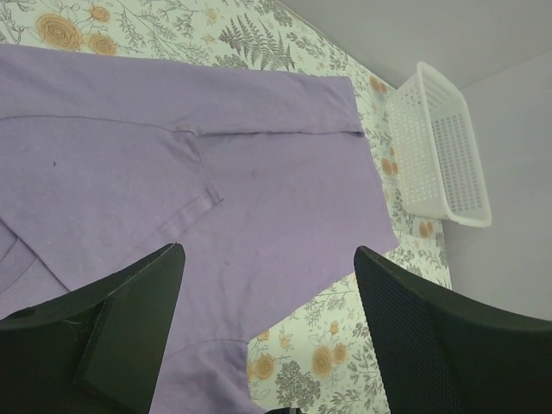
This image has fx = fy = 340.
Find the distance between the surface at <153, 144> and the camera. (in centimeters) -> The surface at <153, 144> sits about 37.3 centimeters away.
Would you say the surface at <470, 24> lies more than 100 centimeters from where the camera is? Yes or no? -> No
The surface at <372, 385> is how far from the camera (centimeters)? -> It's 53.9 centimeters away.
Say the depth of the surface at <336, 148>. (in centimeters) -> Around 61.5 centimeters.
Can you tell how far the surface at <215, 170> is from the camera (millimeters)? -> It's about 423 millimeters away.
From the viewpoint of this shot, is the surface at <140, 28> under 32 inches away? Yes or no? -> Yes
